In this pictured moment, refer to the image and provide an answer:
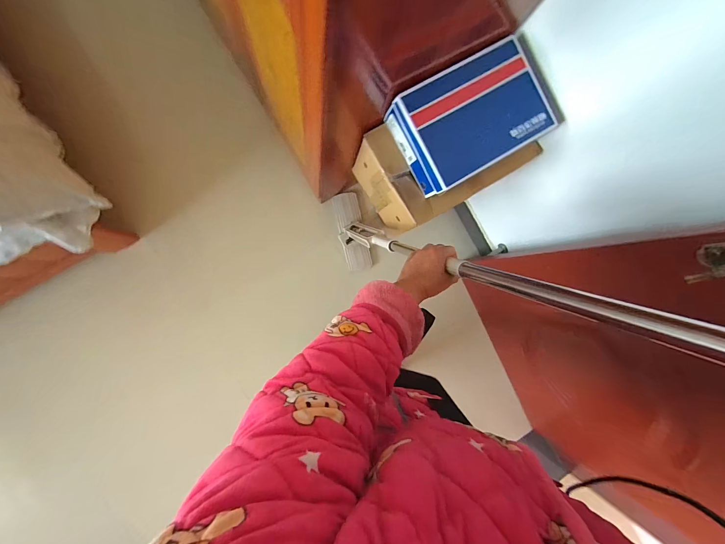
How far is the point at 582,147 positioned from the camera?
80.5cm

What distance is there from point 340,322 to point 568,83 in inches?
32.28

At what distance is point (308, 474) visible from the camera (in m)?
0.20

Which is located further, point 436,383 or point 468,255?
point 468,255

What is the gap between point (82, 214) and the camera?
0.79 metres

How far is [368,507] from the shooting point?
170 millimetres

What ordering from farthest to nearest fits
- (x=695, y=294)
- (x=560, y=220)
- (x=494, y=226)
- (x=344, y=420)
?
(x=494, y=226)
(x=560, y=220)
(x=695, y=294)
(x=344, y=420)

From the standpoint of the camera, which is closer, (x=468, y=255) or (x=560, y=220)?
(x=560, y=220)

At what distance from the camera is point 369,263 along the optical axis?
1.26 metres

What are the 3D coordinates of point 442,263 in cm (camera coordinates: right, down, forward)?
(12.2, -1.2, 46.8)

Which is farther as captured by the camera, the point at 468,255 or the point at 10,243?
the point at 468,255

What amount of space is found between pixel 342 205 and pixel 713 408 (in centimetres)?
117.7

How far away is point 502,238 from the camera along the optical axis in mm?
1189

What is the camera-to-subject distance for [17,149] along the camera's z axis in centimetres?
66.5

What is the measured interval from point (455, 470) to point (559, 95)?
926 mm

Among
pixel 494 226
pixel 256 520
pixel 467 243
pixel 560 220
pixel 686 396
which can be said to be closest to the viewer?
pixel 256 520

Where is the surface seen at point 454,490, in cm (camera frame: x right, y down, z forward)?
(5.6, 13.3, 18.7)

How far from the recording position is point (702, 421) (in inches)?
26.30

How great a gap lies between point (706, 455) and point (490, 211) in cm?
85.3

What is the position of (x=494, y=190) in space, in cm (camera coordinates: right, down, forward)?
(47.9, -29.4, 111.1)

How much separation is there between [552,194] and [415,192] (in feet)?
1.58

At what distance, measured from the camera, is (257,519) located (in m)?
0.16

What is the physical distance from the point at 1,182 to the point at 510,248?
56.24 inches
